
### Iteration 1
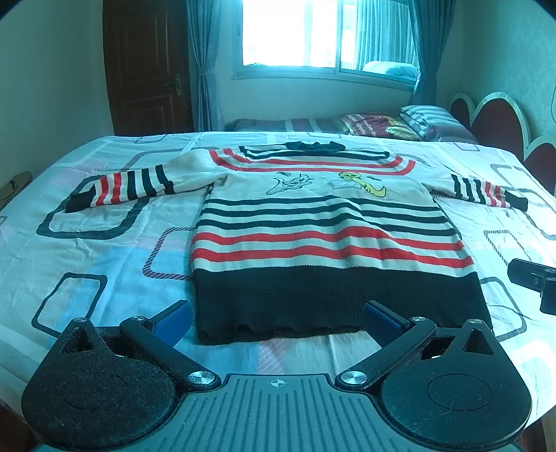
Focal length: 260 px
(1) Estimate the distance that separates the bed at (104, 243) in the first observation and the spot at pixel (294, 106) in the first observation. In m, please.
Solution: 2.02 metres
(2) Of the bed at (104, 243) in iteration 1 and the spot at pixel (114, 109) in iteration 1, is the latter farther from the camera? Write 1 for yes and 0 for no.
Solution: 1

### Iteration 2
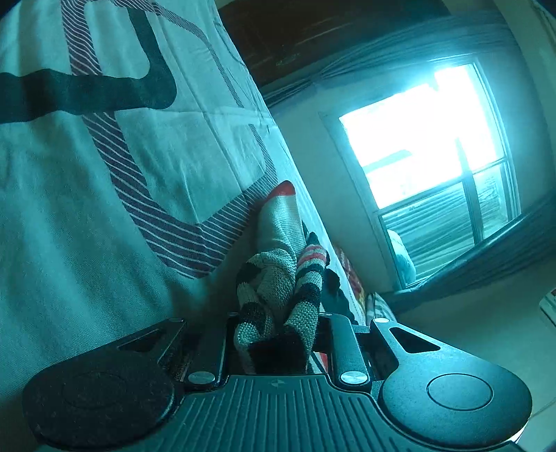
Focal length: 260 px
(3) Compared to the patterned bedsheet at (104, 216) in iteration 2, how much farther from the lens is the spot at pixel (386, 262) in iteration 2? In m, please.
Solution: 1.95 metres

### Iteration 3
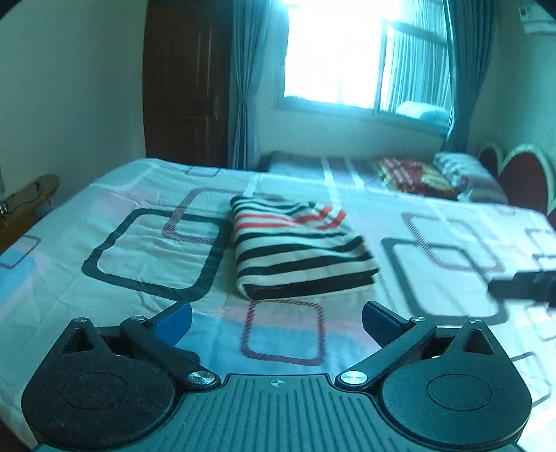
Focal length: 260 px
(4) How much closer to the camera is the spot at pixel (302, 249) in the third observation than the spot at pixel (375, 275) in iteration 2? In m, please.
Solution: 1.68 metres
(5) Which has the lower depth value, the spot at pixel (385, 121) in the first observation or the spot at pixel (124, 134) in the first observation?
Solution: The spot at pixel (385, 121) in the first observation
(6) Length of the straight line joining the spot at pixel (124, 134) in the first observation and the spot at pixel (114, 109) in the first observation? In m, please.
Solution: 0.28 metres
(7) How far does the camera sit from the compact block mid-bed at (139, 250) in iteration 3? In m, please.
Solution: 0.43 metres
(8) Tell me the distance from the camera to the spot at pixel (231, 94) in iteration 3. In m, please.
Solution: 1.84 metres
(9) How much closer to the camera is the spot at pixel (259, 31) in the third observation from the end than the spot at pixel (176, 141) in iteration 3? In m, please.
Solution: 0.45 metres
